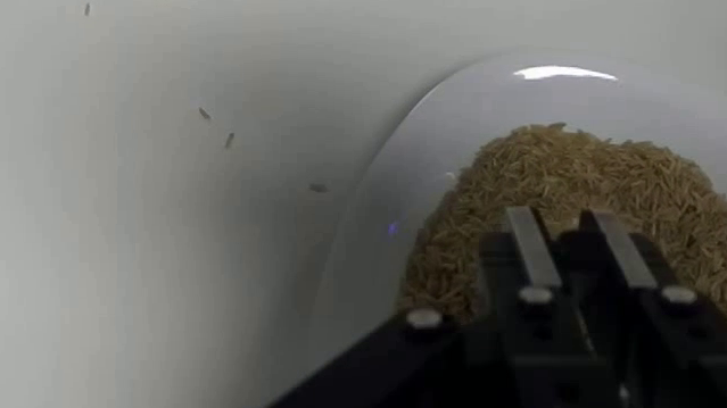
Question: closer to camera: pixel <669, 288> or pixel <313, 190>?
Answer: pixel <669, 288>

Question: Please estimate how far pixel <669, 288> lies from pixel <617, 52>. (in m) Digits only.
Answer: 0.271

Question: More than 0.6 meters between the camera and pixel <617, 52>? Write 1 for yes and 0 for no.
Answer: 0

